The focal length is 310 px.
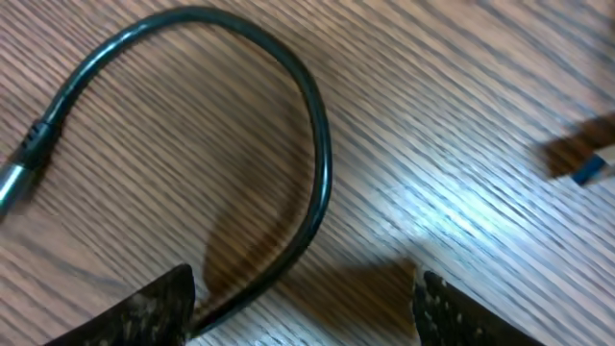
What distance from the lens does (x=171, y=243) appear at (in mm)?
107

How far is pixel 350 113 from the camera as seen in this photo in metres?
0.101

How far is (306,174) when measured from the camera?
0.103 metres

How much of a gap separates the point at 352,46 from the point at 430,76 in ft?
0.088

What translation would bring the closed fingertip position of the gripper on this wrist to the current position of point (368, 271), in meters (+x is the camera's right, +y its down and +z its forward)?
(0.020, -0.002, 0.006)

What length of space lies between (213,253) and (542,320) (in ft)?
0.351

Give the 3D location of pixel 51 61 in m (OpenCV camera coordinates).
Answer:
(-0.093, -0.041, 0.111)

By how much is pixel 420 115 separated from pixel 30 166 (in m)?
0.135

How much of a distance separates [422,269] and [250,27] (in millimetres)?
95

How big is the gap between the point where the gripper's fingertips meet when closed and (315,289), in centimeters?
0.9

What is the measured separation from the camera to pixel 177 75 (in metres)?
0.107

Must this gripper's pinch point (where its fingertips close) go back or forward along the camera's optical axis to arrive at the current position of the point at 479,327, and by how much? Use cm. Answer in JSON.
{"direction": "back", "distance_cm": 3.3}

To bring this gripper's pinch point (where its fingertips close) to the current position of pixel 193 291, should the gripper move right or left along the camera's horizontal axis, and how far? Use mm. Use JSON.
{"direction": "left", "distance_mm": 35}

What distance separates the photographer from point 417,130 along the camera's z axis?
0.099 metres

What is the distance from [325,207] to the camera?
0.331 feet

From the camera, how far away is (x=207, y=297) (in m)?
0.106

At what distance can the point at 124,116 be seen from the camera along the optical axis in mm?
109

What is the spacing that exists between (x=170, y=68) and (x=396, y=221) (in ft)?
0.301

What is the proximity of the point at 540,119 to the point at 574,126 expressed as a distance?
0.033ft

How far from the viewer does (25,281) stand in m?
0.113

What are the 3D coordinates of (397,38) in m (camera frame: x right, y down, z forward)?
(0.028, -0.043, 0.100)

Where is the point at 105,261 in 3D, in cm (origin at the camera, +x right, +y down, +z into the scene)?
(-7.2, 3.1, 11.0)
